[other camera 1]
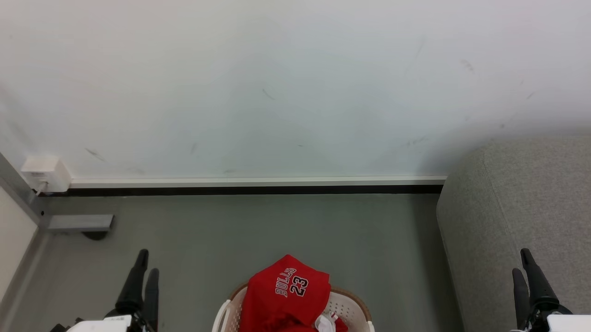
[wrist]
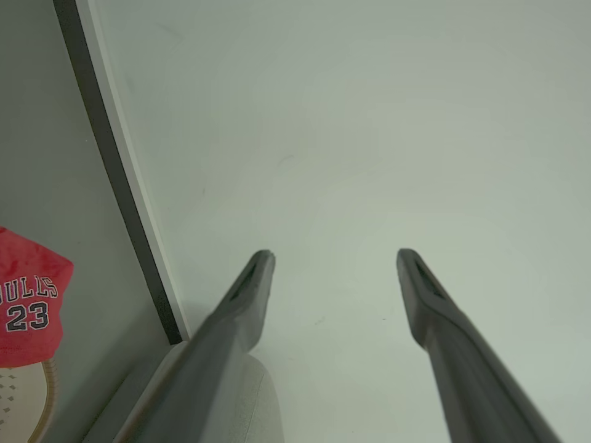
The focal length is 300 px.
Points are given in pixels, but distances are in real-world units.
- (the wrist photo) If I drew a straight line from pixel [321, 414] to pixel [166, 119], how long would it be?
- 98.6 centimetres
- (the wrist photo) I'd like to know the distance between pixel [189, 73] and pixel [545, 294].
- 88.5 centimetres
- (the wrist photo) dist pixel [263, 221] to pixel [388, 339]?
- 46.4 centimetres
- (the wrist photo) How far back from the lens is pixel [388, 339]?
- 77.5 centimetres
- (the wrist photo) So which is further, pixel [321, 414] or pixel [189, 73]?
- pixel [321, 414]
